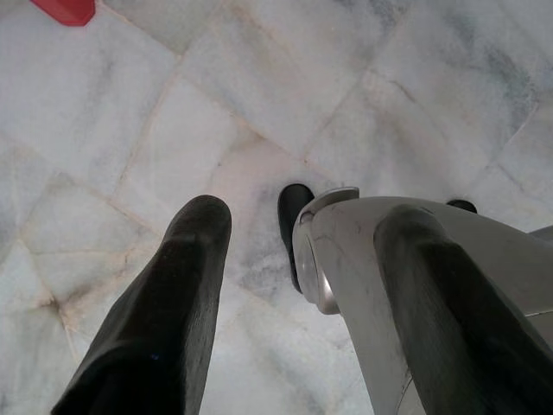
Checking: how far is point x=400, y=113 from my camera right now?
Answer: 24.0 inches.
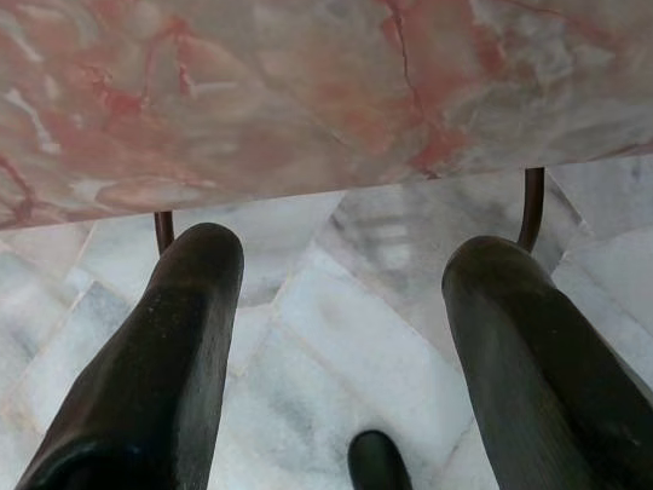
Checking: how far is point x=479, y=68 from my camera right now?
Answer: 13.3 inches.
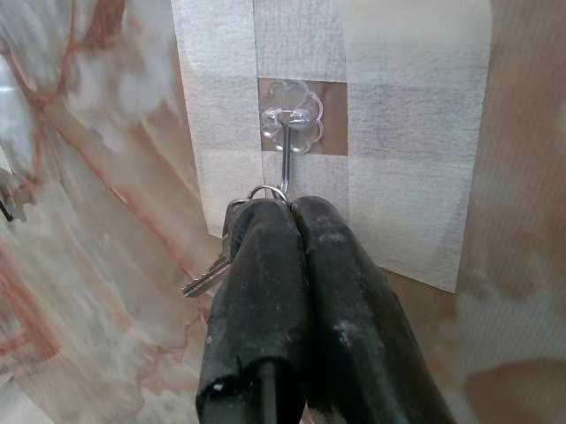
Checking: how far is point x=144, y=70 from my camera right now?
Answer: 5.4 inches.
